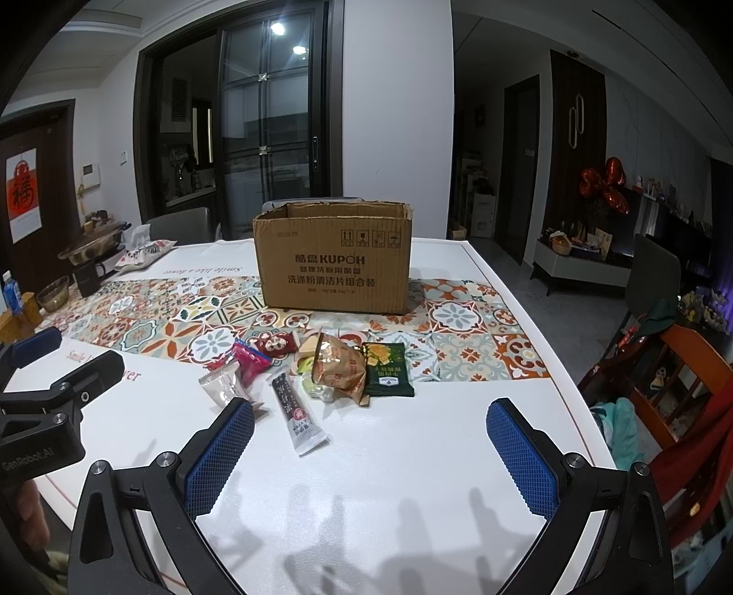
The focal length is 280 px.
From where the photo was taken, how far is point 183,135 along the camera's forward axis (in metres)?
2.063

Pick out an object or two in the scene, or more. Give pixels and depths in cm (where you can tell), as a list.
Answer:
- long dark stick pack (296, 414): 25.1 cm
- brown crinkled bag (339, 366): 27.6 cm
- red chair (678, 366)
- dark green packet (387, 369): 31.4 cm

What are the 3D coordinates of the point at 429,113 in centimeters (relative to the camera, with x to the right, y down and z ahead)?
(30.9, -106.7, 118.9)

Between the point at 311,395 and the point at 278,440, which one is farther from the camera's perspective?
the point at 311,395

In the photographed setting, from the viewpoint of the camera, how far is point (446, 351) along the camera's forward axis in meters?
0.363

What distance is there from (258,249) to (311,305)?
12.3 centimetres

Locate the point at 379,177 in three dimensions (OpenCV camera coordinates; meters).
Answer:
(0.045, -0.746, 1.403)

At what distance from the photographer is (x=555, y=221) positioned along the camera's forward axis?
6.867 feet

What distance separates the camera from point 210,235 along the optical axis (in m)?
0.926

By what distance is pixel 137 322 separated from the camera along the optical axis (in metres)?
0.411

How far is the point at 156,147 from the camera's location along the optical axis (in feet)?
4.591

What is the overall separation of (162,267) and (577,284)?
3002mm

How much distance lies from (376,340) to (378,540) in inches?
10.12

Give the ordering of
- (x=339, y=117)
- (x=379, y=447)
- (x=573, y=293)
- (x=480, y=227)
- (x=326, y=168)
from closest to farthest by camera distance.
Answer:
1. (x=379, y=447)
2. (x=339, y=117)
3. (x=326, y=168)
4. (x=573, y=293)
5. (x=480, y=227)

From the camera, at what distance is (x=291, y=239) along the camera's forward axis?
38.2 cm

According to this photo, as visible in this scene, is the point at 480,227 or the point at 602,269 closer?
the point at 602,269

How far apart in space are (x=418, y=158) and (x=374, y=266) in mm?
1241

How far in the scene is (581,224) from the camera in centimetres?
201.7
